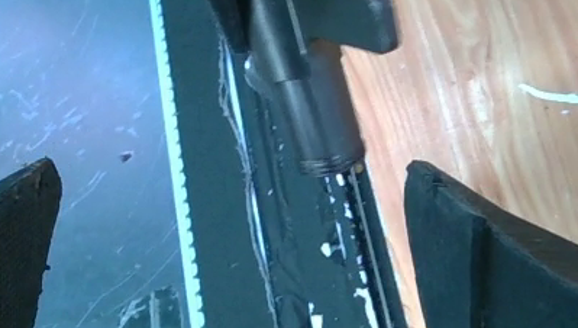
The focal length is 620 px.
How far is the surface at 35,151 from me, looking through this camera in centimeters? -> 53.5
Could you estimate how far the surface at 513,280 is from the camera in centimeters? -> 9.1
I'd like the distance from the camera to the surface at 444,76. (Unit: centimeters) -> 36.2
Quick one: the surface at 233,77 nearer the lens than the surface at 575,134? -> No
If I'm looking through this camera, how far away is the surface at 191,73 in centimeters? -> 45.7
